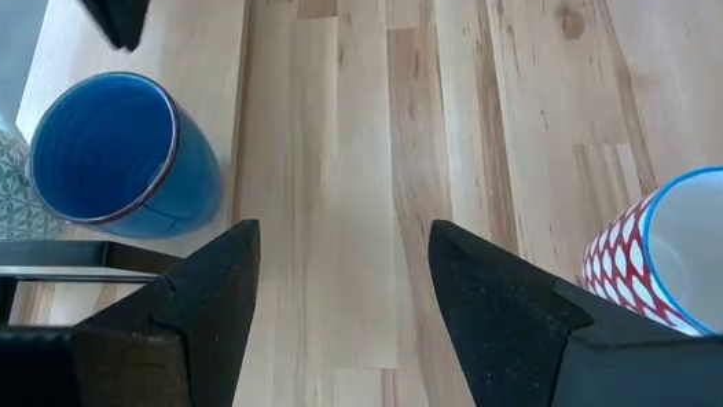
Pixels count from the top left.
[request] Pretend the robot grabs the round coffee mug at x=667, y=256 and brings it to the blue mug at x=125, y=178. Does the gripper carry it left or right in the frame?
A. right
B. left
[reply] B
[request] If you start at the blue mug at x=125, y=178 and move toward the round coffee mug at x=667, y=256 in the picture, do you go down or up?
A. down
B. up
[reply] A
[request] If the gripper moves 30 cm straight forward, do its fingertips undershoot the position level with the round coffee mug at x=667, y=256?
A. Yes
B. No
[reply] B
